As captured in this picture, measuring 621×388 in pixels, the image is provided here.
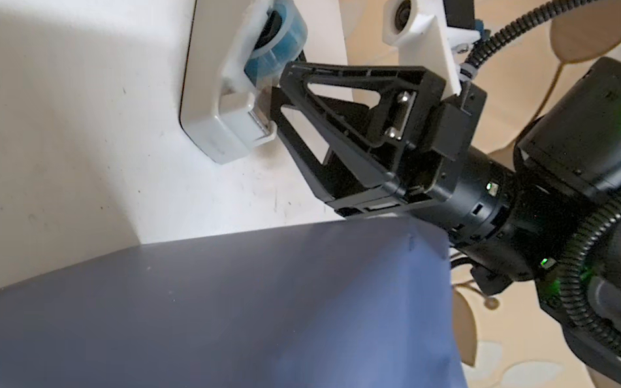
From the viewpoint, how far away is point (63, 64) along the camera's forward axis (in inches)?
7.01

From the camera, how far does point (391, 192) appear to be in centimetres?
26.4

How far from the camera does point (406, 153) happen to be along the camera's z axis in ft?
0.85

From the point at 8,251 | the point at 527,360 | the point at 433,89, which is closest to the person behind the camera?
the point at 8,251

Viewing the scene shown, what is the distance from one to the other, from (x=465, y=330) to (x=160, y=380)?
68.4 centimetres

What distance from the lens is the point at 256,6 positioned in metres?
0.27

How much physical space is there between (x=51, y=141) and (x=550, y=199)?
11.16 inches

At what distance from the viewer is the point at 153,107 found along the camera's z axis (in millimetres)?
235

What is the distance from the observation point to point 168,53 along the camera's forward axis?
10.02 inches

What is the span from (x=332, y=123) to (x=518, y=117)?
0.46 metres

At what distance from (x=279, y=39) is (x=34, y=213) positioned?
0.18 meters

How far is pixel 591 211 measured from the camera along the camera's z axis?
0.982 feet

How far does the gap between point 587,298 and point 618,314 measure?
0.01 meters

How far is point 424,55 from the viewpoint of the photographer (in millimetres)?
306

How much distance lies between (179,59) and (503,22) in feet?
1.63

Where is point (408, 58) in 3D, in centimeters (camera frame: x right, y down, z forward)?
(5.7, -8.0, 31.6)

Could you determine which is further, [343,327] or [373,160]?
[373,160]

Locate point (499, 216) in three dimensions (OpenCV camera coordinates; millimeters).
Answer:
(104, 14, 298)

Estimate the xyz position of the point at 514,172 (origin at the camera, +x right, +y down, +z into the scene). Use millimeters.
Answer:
(116, -10, 311)

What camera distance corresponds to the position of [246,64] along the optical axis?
27.8cm

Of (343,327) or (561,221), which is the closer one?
(343,327)

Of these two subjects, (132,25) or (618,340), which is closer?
(132,25)

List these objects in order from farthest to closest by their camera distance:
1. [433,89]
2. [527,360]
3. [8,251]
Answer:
[527,360], [433,89], [8,251]
